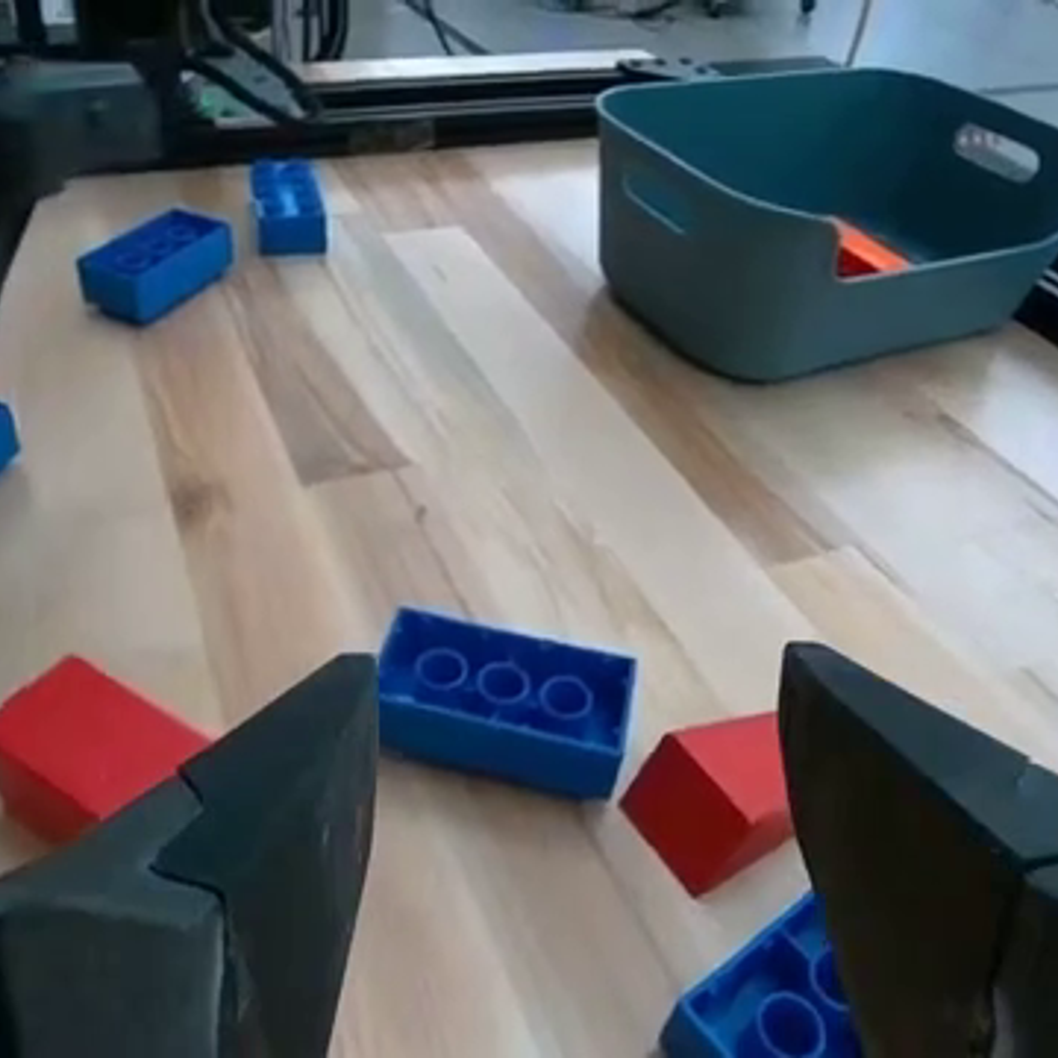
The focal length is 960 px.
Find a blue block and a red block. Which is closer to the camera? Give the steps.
Blue block: at (504, 703), depth ≈ 23.5 cm
Red block: at (80, 745), depth ≈ 20.7 cm
Compare the depths: 20.7 < 23.5
Answer: red block
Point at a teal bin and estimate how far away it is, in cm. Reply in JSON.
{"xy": [747, 160], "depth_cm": 47.5}
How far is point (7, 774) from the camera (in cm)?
20.9
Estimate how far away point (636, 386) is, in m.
0.390
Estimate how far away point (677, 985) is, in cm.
20.7
